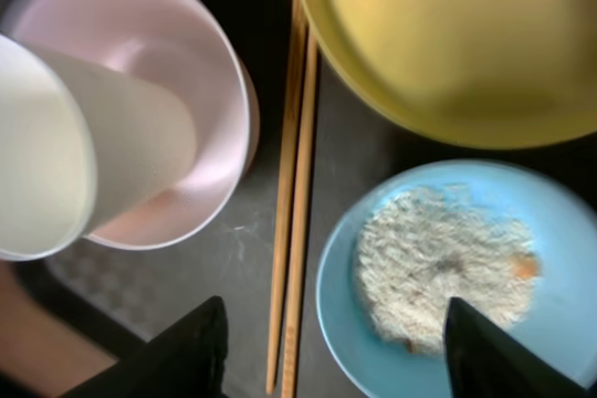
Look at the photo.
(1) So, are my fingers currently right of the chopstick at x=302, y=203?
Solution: Yes
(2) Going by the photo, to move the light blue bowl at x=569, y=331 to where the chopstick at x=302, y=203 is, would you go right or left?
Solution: Left
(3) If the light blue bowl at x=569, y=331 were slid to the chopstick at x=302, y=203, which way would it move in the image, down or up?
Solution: Up
